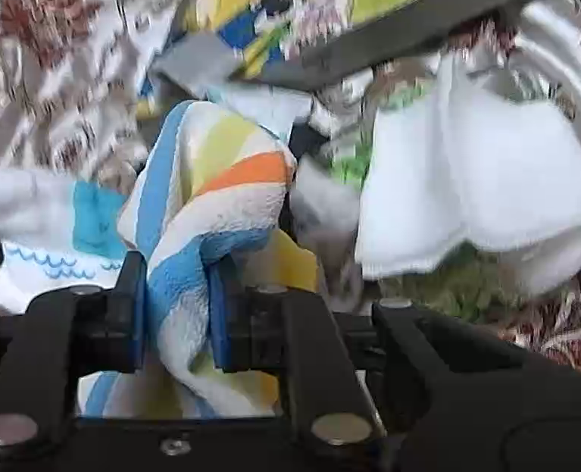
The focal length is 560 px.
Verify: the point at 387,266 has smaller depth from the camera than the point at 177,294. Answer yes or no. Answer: no
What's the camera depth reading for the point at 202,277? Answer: 0.115 m
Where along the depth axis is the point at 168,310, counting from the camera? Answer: 0.112 m
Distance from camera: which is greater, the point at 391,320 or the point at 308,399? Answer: the point at 391,320
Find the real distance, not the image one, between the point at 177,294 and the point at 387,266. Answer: 0.155 m
